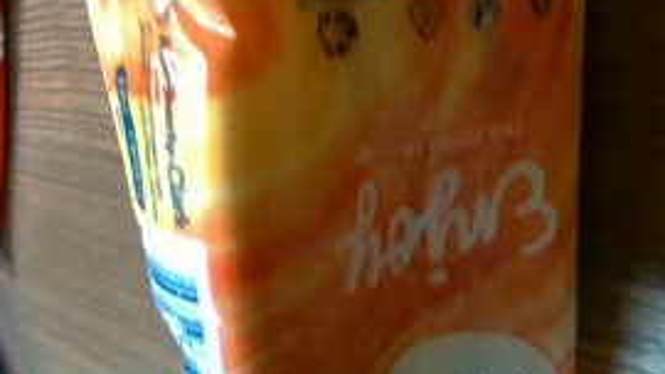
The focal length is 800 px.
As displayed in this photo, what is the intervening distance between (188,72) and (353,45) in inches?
0.60

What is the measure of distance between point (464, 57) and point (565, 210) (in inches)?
1.06

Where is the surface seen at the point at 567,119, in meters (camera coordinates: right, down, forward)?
(0.028, -0.008, 0.093)

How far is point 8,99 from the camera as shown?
26.6cm

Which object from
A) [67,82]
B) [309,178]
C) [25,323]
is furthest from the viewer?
[25,323]

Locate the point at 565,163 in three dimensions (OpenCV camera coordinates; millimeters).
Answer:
(29, -3, 95)

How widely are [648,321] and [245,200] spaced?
0.060m

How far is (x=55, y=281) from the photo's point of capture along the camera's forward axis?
288 millimetres

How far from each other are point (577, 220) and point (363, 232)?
3.4 cm

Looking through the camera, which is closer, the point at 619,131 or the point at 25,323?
the point at 619,131

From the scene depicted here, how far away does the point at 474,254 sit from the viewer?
0.298 ft

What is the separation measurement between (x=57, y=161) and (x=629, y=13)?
0.649ft

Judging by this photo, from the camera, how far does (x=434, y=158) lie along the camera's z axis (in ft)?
0.275

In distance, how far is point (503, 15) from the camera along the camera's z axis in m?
0.084

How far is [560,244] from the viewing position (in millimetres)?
98

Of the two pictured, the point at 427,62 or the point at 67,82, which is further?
the point at 67,82

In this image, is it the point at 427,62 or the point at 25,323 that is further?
the point at 25,323

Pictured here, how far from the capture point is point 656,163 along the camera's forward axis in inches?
3.72

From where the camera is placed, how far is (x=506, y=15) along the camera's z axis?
0.276 ft

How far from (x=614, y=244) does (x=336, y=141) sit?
0.048 metres

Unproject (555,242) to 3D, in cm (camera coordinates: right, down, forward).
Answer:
(2.8, 0.7, 9.8)

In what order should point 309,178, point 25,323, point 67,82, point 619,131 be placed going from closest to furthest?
1. point 309,178
2. point 619,131
3. point 67,82
4. point 25,323

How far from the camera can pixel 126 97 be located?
0.078 m
